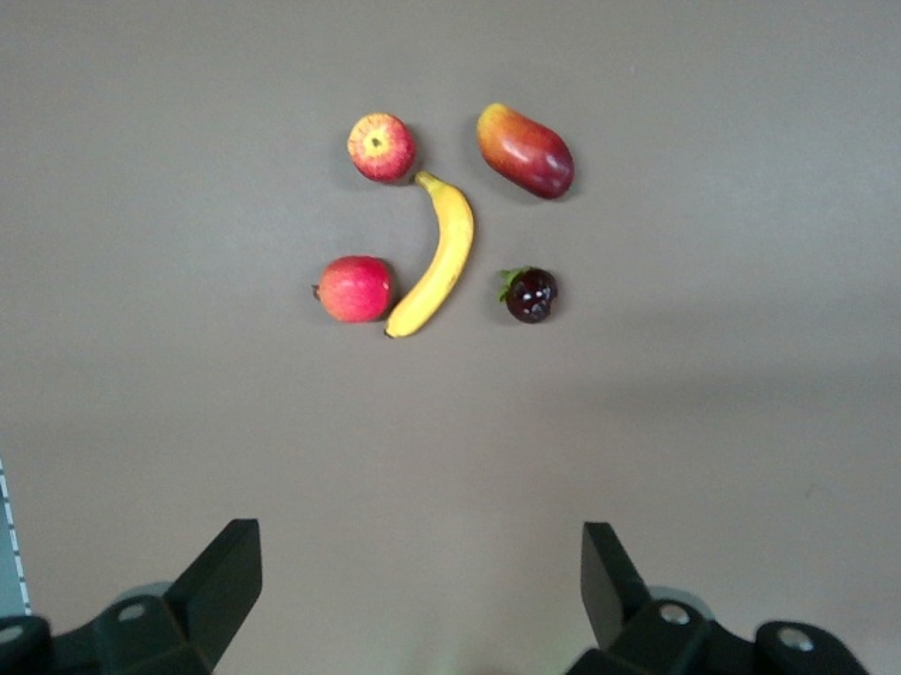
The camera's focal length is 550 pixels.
estimated 3D distance, the apple near (382, 148) to the banana near (439, 253): 12.6 cm
the apple width across: 7.1 cm
depth at the banana: 60.8 cm
